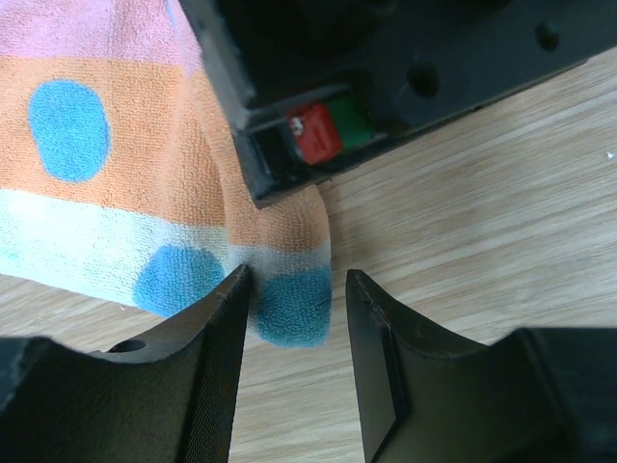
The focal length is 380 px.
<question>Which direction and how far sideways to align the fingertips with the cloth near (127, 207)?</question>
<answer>7.4 cm left.</answer>
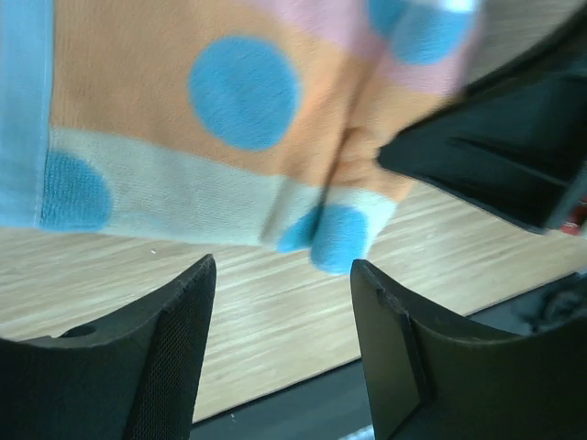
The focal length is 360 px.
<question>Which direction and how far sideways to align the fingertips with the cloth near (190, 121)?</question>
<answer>4.1 cm left.</answer>
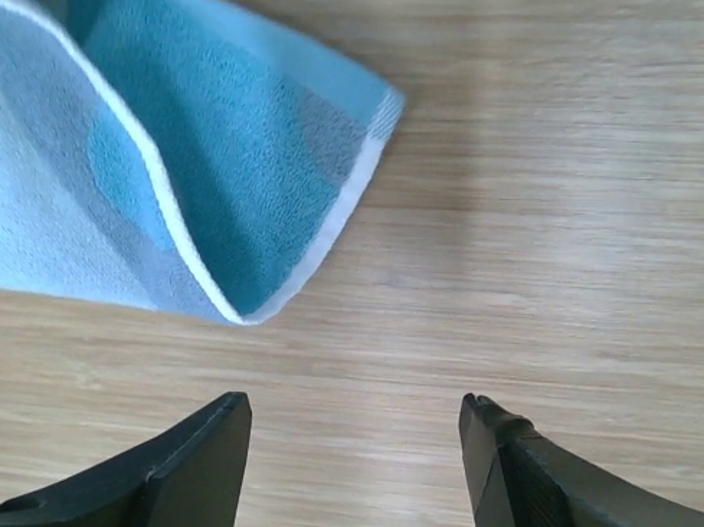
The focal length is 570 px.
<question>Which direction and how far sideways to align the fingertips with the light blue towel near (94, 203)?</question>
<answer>8.1 cm left.</answer>
